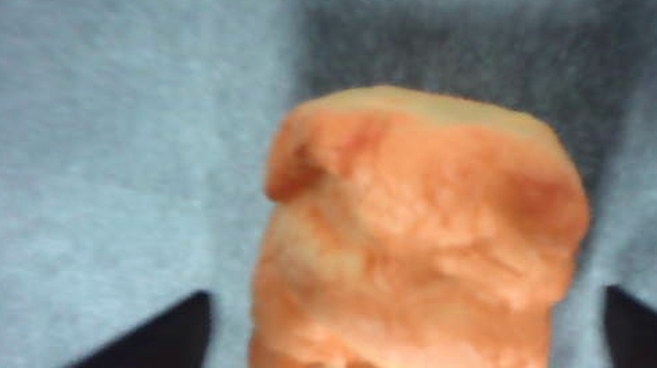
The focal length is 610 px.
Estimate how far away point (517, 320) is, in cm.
9.0
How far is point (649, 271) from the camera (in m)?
0.129
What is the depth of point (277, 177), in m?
0.100
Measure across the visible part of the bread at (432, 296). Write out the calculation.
Actual size ≈ 4.9 cm
Opposite edges: (252, 281), (552, 307)
Size in the image = √((552 − 252)² + (307 − 281)²) = 301 px
